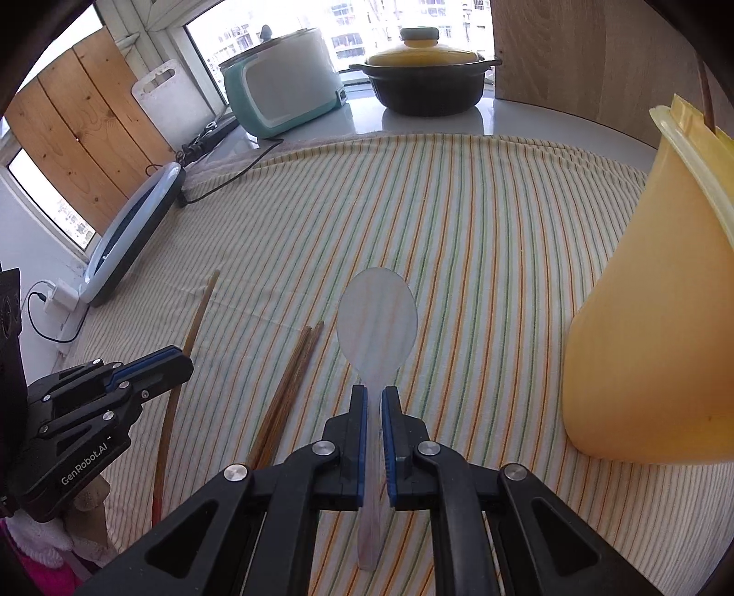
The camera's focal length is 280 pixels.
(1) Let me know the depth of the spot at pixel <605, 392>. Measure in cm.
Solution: 7.8
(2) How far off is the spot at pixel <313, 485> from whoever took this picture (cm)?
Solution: 6.4
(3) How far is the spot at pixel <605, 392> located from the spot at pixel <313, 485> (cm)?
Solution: 10.8
